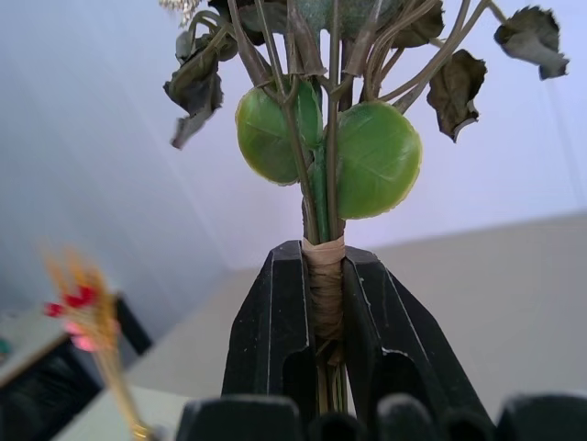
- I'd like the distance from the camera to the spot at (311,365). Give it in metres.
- I'd estimate 0.061 metres.
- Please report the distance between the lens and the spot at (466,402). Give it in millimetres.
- Approximately 58 millimetres.
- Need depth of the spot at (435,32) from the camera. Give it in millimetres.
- Roughly 90 millimetres from the viewpoint.
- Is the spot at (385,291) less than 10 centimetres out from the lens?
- Yep
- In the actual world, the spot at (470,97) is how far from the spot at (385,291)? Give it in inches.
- 2.6 inches or so.
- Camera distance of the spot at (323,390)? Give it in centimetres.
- Approximately 8.8 centimetres.
